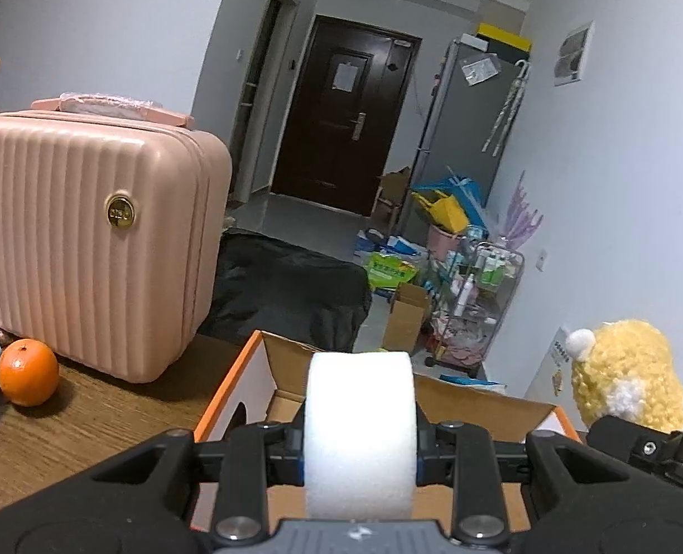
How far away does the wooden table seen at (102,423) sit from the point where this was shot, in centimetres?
The wooden table seen at (102,423) sits about 31.4 centimetres away.
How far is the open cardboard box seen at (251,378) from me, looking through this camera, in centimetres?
Depth: 36.1 centimetres.
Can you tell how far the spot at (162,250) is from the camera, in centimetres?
31.2 centimetres, roughly.
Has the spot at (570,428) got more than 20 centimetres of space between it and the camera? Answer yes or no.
Yes.
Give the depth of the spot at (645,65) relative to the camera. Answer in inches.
Depth: 40.9 inches.
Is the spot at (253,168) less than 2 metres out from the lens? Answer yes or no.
No.
